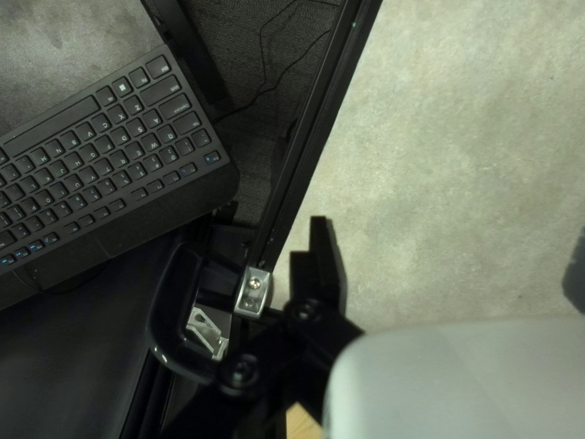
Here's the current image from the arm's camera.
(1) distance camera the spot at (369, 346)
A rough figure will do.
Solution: 8 cm.
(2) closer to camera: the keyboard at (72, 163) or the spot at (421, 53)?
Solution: The spot at (421, 53).
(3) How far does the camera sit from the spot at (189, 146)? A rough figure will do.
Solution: 44 cm.
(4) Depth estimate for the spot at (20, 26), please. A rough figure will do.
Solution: 40 cm.
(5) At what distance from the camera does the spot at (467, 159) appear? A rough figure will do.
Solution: 29 cm.
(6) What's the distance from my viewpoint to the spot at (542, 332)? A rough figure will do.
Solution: 8 cm.
